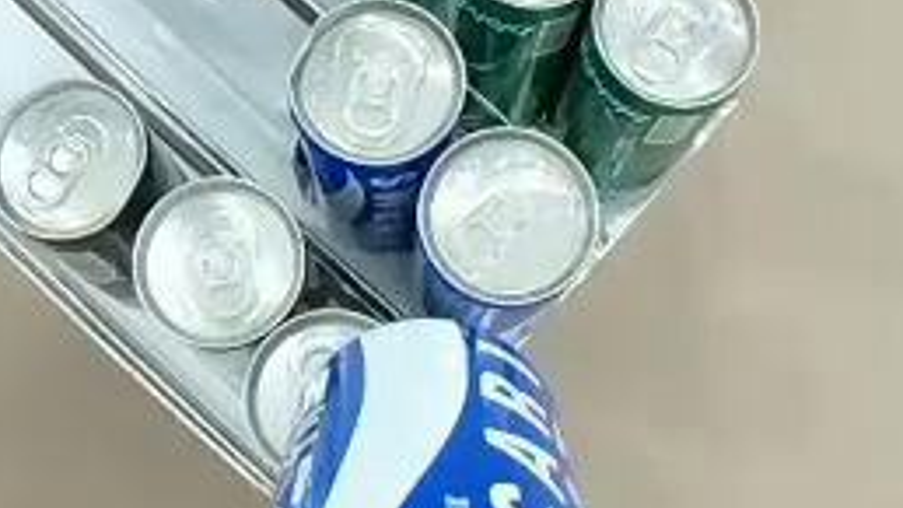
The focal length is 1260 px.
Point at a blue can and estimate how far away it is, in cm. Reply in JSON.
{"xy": [379, 85], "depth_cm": 36.6}
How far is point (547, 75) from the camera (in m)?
0.43
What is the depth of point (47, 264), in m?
0.49
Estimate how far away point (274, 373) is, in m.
0.37
